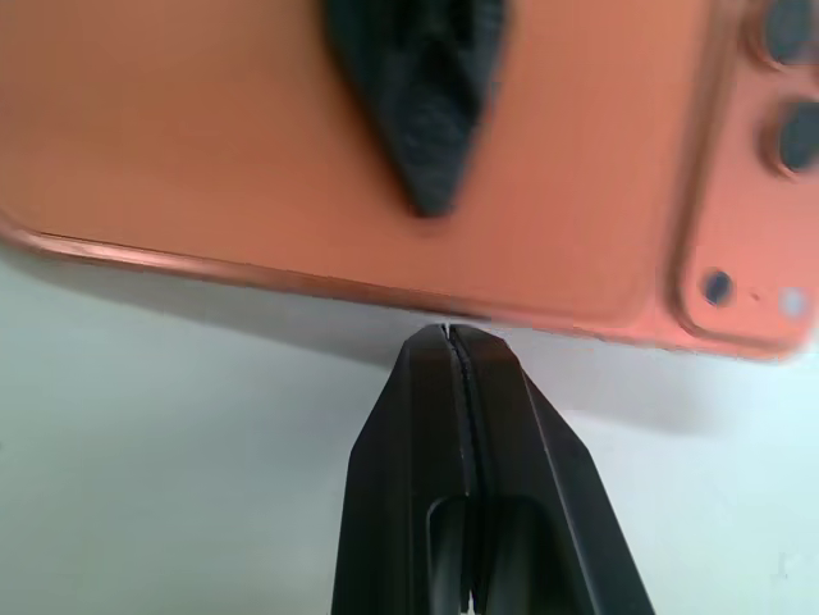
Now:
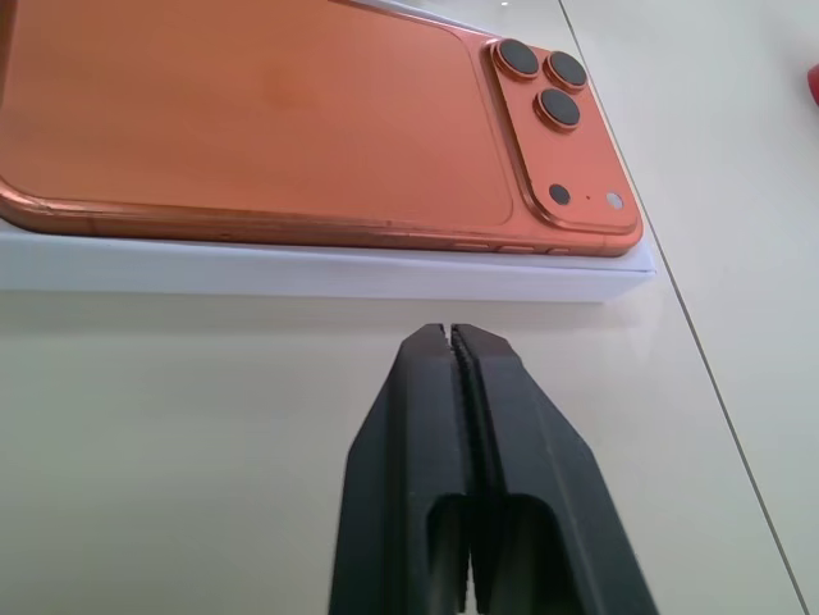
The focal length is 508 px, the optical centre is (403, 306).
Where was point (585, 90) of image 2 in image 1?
out of view
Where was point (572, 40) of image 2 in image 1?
out of view
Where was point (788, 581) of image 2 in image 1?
out of view
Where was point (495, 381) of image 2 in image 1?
on the gripper
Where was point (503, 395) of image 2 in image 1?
on the gripper
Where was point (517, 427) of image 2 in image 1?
on the gripper
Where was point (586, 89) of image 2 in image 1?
out of view
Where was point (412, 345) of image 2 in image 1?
on the gripper
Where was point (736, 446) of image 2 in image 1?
out of view
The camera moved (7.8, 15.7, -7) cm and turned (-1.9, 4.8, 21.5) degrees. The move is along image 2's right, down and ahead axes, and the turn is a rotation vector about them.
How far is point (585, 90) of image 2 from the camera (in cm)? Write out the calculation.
Same point in image 1: out of view, so can't triangulate
Depth by eye ≈ 18.9 cm
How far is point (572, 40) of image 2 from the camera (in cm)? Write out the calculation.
Same point in image 1: out of view, so can't triangulate
Depth by eye ≈ 25.7 cm
